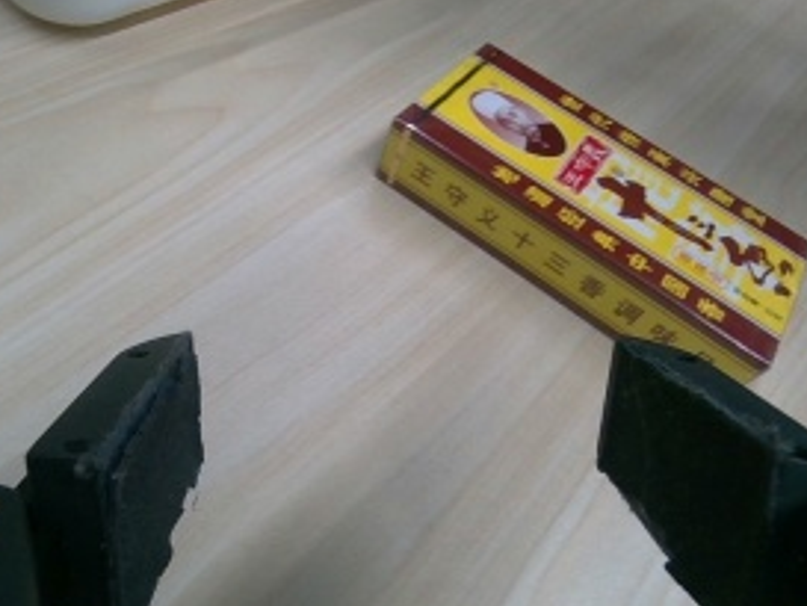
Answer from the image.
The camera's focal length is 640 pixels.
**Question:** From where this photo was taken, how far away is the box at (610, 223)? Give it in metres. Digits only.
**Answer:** 0.179

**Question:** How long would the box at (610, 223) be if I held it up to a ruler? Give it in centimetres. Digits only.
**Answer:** 11.9

